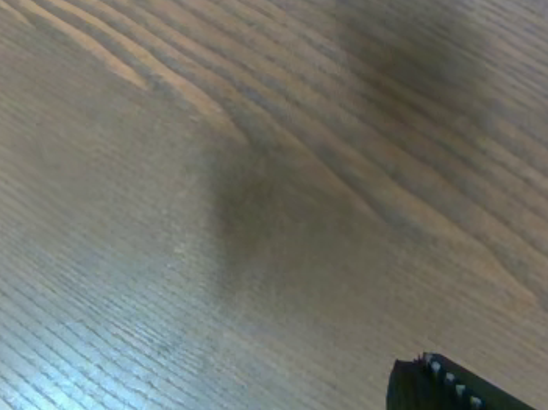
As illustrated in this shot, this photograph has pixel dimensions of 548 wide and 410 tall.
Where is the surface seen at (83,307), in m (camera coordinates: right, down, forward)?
(-0.095, 0.052, 0.242)

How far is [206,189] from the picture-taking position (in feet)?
0.847

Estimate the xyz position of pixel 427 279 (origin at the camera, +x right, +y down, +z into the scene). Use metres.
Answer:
(0.073, 0.037, 0.265)

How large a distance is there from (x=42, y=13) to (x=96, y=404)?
0.688 feet

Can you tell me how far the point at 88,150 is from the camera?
254 mm

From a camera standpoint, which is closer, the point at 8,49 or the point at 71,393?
the point at 71,393

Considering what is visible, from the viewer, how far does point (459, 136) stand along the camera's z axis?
0.279 meters

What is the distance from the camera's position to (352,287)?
0.852ft

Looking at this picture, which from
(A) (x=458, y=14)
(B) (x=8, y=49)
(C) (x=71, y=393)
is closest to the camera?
(C) (x=71, y=393)

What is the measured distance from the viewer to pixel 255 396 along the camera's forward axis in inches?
9.67

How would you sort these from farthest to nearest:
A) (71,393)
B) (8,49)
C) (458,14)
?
1. (458,14)
2. (8,49)
3. (71,393)

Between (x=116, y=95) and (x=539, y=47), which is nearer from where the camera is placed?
(x=116, y=95)

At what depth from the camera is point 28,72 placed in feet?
0.841

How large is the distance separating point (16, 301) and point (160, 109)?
0.404 feet

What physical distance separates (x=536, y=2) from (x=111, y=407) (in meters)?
0.305

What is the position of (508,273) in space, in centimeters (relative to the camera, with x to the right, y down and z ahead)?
(11.3, 3.4, 27.0)

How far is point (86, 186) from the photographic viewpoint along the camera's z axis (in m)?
0.251

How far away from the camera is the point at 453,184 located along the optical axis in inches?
10.79

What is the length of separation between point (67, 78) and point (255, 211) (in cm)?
12.3

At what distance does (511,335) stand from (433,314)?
0.038m

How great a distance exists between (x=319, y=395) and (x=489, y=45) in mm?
201

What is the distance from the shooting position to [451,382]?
0.087m
